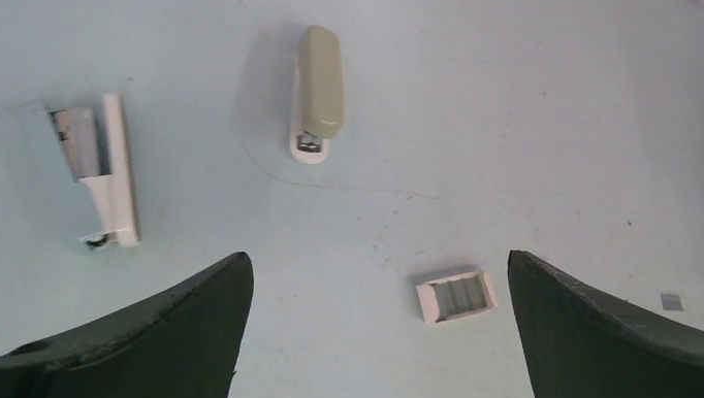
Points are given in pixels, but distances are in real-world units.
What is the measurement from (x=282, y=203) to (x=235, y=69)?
120 mm

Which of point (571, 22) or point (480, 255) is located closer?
point (480, 255)

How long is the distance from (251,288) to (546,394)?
95 mm

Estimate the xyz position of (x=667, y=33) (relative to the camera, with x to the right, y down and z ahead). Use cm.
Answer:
(43.0, -22.6, 57.4)

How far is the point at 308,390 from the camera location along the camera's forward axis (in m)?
0.29

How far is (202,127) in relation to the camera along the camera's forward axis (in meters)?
0.34

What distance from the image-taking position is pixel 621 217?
432 millimetres

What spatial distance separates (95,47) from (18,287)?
17.7cm

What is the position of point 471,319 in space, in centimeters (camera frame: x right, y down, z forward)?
(9.5, 9.6, 34.6)

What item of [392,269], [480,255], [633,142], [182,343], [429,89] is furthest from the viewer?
[633,142]

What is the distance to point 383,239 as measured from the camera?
349 millimetres

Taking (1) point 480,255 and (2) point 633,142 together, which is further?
(2) point 633,142

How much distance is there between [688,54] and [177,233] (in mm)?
673

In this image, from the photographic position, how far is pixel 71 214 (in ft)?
0.89

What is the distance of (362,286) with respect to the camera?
0.33m

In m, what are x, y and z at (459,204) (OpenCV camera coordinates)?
(0.094, 0.005, 0.381)

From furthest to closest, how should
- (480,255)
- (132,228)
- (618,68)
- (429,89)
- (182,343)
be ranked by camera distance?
(618,68)
(429,89)
(480,255)
(132,228)
(182,343)

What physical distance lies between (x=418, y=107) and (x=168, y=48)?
0.21m

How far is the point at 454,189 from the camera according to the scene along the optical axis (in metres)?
0.39

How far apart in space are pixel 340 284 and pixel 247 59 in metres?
0.20

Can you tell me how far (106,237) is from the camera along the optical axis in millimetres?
287

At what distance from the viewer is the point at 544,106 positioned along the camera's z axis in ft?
1.50

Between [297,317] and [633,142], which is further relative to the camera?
[633,142]
